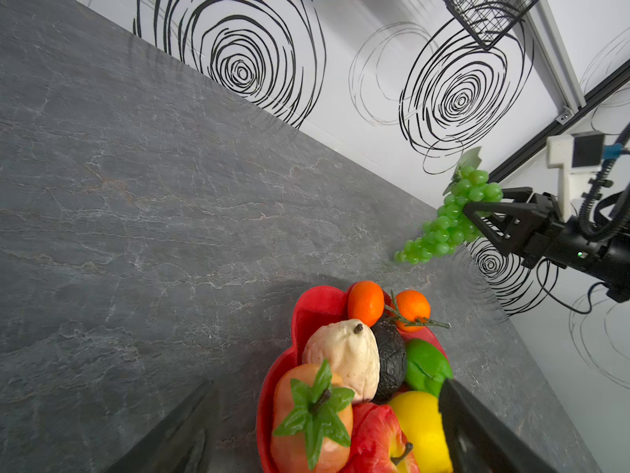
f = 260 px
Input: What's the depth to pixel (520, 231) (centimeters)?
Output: 30.9 cm.
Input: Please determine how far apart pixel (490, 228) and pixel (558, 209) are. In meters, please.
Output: 0.073 m.
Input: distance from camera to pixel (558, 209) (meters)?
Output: 0.296 m.
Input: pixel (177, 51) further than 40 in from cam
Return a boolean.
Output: False
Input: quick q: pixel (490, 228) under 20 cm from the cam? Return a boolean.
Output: False
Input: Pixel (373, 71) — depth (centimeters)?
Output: 55.1 cm.
